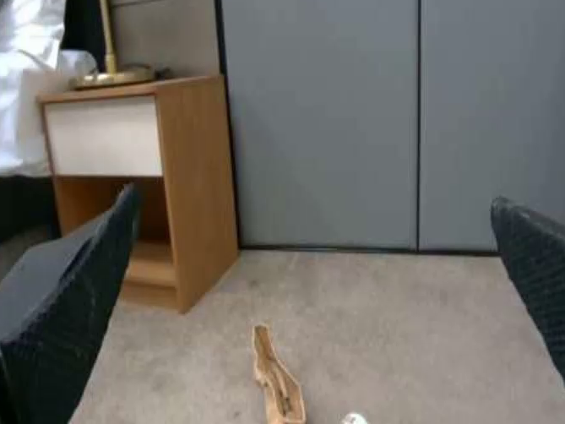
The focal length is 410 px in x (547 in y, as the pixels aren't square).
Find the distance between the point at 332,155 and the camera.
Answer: 47.3in
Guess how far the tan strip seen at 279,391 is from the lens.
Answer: 27.7in
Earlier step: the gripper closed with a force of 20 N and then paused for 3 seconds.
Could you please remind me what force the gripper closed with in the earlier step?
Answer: The gripper closed with a force of 20 N.
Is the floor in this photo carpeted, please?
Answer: Yes, it is.
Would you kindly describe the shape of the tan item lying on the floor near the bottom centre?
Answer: It is long, narrow and irregular, widening towards its lower end.
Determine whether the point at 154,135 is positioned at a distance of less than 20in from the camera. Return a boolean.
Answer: False
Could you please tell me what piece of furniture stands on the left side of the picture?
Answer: It is a wooden nightstand with a white drawer front and an open shelf below.
